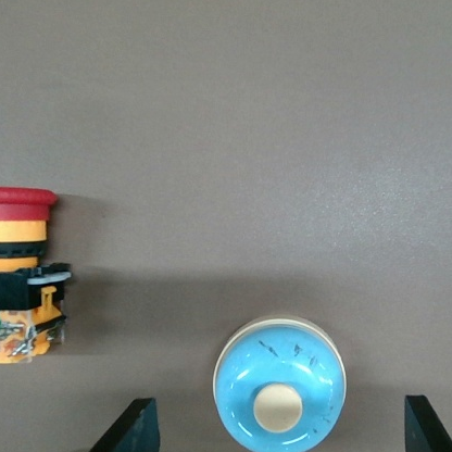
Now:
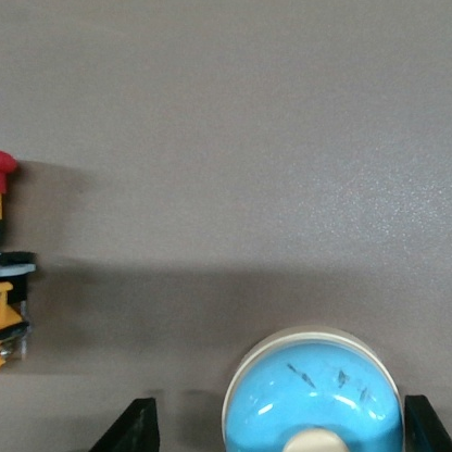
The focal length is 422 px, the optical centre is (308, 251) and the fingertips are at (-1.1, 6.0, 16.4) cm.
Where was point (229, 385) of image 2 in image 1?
[218, 358]
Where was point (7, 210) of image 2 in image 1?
[49, 232]
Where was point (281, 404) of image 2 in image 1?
[254, 369]
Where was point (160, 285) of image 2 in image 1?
[164, 286]
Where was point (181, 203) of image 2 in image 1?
[180, 224]
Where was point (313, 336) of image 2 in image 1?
[278, 321]
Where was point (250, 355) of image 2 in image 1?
[234, 336]
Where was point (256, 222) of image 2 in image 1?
[237, 237]
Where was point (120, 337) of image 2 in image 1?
[135, 325]
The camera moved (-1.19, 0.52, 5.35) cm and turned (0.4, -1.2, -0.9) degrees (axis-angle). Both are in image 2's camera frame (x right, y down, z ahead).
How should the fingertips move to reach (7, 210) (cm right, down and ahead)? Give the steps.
In image 1: (49, 232)
Lens distortion: small
Without the rotation = (49, 232) rotated by (-0.4, 1.2, 0.9) degrees = (61, 231)
Disparity in x = 61 - 7 = 54 px
Pixels from centre = 61 - 308 = -247 px
Depth = (focal length × move right - pixels from centre × move ahead) / disparity = (422 × (-1.19) - (-247) × 5.35) / 54 = (-502.18 - (-1321.45)) / 54 = 819.27 / 54 = 15.2 cm
Right of the camera = (x - centre x) × depth / focal length = (7 - 308) × 15.2 / 422 = -10.8 cm
Down from the camera = (y - centre y) × depth / focal length = (210 - 251) × 15.2 / 422 = -1.5 cm
Offset = (right, down, depth) - fingertips = (-10.8, -1.5, 15.2) - (-1.1, 6.0, 16.4) = (-9.7, -7.5, -1.2) cm
Between the fingers? no
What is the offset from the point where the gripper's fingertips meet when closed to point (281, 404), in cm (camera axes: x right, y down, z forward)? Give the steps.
In image 1: (254, 369)
Lens distortion: small
Without the rotation = (254, 369) rotated by (-0.4, 1.2, 0.9) degrees = (261, 371)
Disparity in y = 371 - 404 = -33 px
Pixels from centre = 371 - 251 = 120 px
Depth = (focal length × move down - pixels from centre × move ahead) / disparity = (422 × 0.52 - 120 × 5.35) / (-33) = (219.44 - 642) / (-33) = -422.56 / (-33) = 12.8 cm
Right of the camera = (x - centre x) × depth / focal length = (281 - 308) × 12.8 / 422 = -0.8 cm
Down from the camera = (y - centre y) × depth / focal length = (404 - 251) × 12.8 / 422 = 4.6 cm
Offset = (right, down, depth) - fingertips = (-0.8, 4.6, 12.8) - (-1.1, 6.0, 16.4) = (0.3, -1.4, -3.6) cm
Between the fingers? maybe
